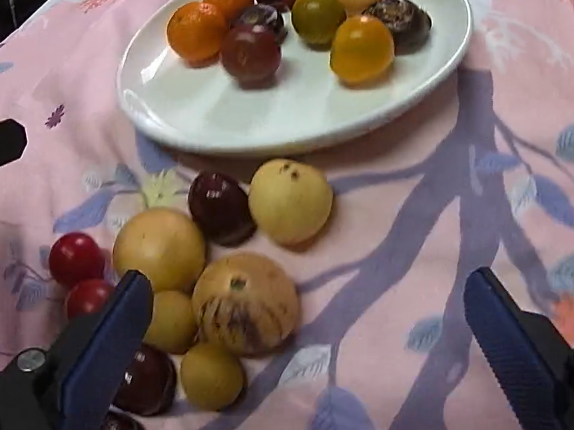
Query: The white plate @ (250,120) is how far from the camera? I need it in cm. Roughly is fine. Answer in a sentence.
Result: From the lens, the white plate @ (250,120) is about 25 cm away.
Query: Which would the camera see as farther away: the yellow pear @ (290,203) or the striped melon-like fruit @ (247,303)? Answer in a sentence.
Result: Measured from the camera, the farther of the yellow pear @ (290,203) and the striped melon-like fruit @ (247,303) is the yellow pear.
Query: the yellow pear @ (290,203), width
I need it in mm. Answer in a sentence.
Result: For the yellow pear @ (290,203), the width is 38 mm.
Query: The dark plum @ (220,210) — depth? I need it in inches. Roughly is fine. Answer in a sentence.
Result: In camera coordinates, the dark plum @ (220,210) has a depth of 7 in.
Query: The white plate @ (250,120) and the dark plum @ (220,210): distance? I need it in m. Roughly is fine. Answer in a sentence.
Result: distance from the white plate @ (250,120) to the dark plum @ (220,210) is roughly 0.08 m
